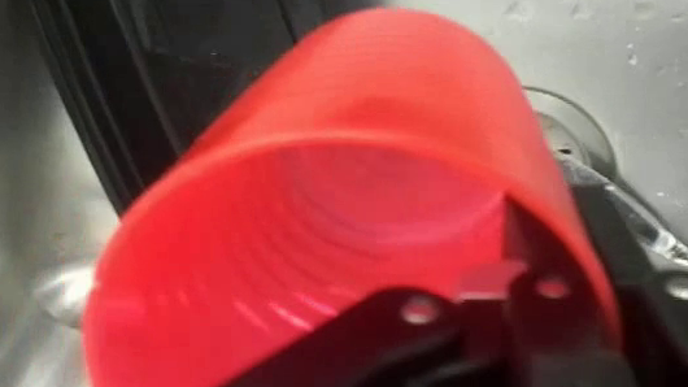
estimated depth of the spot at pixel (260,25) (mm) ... 494
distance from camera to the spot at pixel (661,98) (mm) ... 484
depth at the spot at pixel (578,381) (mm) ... 99
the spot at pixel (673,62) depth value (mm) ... 474
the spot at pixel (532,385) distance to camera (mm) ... 100
